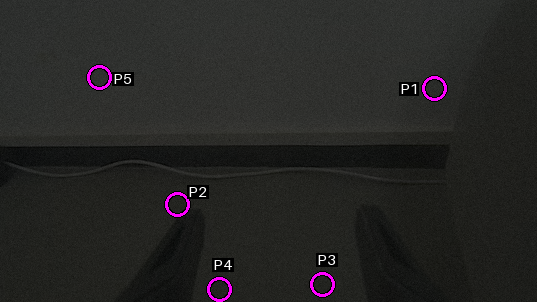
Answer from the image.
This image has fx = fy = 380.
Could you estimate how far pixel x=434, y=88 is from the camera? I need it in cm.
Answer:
Somewhere near 52.8 centimeters.
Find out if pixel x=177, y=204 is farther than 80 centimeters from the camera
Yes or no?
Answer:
no
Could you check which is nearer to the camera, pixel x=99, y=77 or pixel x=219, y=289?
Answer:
That would be pixel x=219, y=289.
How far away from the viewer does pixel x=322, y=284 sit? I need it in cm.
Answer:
Its depth is about 45.2 centimeters.
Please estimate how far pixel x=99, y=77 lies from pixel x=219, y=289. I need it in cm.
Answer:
It's about 38.1 centimeters.
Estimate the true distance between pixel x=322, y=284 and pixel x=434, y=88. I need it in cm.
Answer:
Close to 30.8 centimeters.
